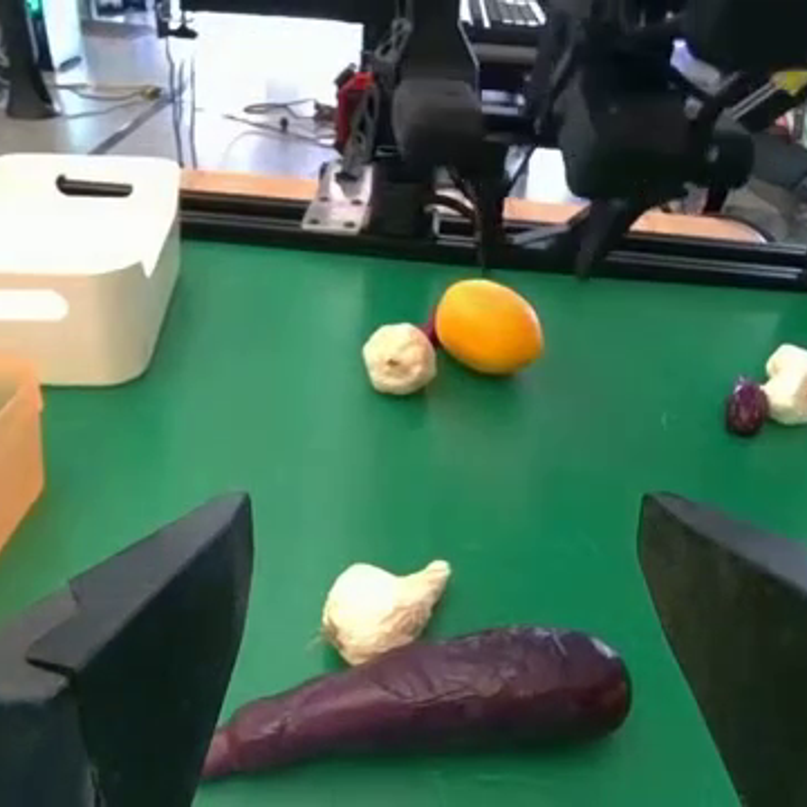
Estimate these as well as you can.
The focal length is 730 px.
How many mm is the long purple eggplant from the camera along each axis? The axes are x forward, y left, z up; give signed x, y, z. (255, -44, -97)
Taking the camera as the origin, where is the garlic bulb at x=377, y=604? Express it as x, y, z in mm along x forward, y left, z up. (284, 1, -75)
